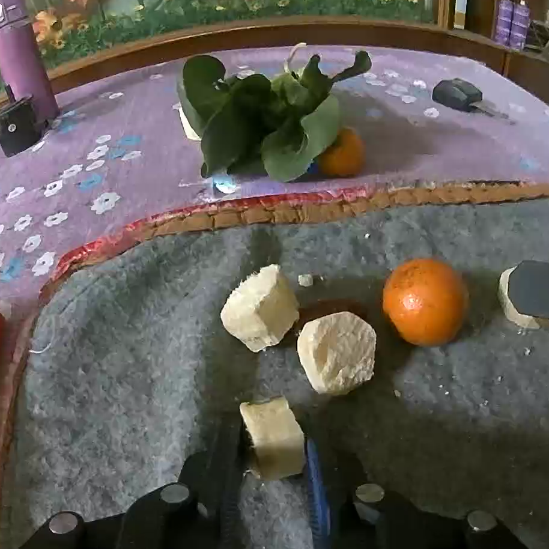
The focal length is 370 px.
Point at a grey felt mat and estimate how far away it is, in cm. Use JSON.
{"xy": [500, 444], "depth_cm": 11.4}
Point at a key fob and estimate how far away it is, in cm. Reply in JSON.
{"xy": [456, 93], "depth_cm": 29.8}
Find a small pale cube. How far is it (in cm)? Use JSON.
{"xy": [269, 435], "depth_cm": 10.2}
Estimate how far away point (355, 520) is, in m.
0.072
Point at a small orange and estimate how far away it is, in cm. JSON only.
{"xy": [343, 151], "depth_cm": 20.5}
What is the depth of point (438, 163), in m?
0.232
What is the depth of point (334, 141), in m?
0.201
